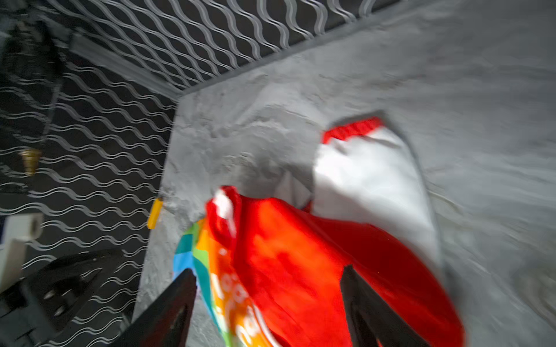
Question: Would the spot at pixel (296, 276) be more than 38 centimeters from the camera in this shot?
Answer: Nope

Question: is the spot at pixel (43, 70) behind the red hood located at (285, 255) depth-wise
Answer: Yep

